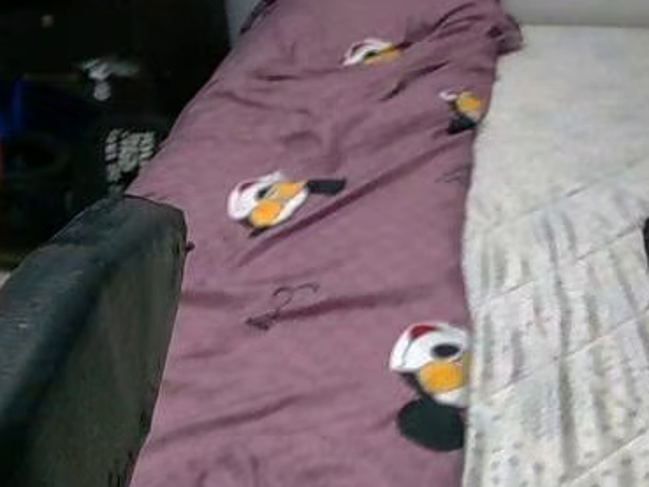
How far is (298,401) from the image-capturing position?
1.844ft

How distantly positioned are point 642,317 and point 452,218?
0.704 feet

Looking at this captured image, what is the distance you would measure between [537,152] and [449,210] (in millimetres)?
198

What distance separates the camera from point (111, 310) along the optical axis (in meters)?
0.076

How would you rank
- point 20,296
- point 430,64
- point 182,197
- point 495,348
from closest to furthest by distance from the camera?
point 20,296 → point 495,348 → point 182,197 → point 430,64

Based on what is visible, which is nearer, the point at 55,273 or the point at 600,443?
the point at 55,273

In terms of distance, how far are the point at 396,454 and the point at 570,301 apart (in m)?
0.246

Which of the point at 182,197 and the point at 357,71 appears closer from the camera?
the point at 182,197

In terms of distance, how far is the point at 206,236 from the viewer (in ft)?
2.547

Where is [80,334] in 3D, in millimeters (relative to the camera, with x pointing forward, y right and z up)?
(68, -22, -8)

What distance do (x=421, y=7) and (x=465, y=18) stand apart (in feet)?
0.253

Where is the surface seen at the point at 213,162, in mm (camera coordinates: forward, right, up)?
(894, -136, 101)

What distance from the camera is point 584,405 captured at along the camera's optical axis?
562mm

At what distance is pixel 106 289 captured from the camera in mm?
74

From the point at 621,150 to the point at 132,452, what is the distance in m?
0.904

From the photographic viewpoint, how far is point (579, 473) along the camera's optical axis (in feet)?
1.693

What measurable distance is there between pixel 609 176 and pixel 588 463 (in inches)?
16.56

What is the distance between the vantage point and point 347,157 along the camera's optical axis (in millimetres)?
862

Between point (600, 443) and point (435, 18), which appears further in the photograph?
point (435, 18)

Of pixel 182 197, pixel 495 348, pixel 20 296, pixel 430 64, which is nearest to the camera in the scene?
pixel 20 296

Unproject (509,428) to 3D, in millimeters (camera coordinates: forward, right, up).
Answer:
(553, 141, -139)

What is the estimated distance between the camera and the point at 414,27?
3.776 ft

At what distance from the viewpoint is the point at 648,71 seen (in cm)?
108.8
